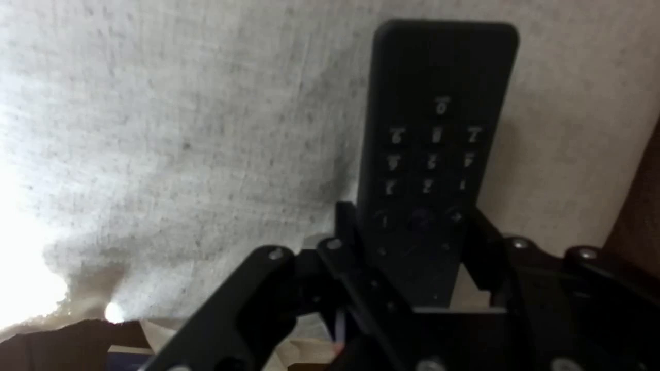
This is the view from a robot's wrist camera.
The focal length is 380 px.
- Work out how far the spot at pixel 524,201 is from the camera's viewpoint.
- Somewhere near 17.8cm.
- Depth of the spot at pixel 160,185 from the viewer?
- Roughly 15.4cm from the viewpoint.
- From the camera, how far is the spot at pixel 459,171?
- I'd estimate 13.1cm.
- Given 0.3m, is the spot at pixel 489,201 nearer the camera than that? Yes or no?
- Yes
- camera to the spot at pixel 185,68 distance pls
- Its depth is about 13.6cm.
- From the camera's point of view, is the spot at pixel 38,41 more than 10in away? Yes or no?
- No
